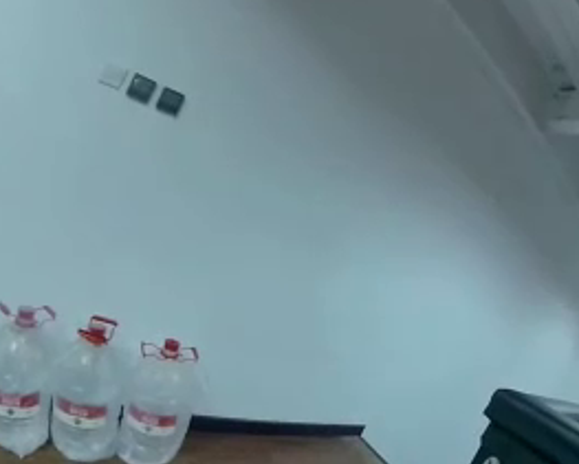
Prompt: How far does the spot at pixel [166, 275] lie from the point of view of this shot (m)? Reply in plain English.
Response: 1.4 metres.

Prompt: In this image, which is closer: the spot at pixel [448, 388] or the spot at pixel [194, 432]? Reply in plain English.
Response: It looks like the spot at pixel [194, 432] is nearer.

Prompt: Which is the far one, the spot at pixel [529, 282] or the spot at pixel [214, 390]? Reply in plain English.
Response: The more distant is the spot at pixel [529, 282].

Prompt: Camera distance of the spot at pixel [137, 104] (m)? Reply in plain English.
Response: The depth is 1.3 metres.

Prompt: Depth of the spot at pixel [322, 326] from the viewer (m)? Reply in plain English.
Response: The spot at pixel [322, 326] sits about 1.7 metres away.

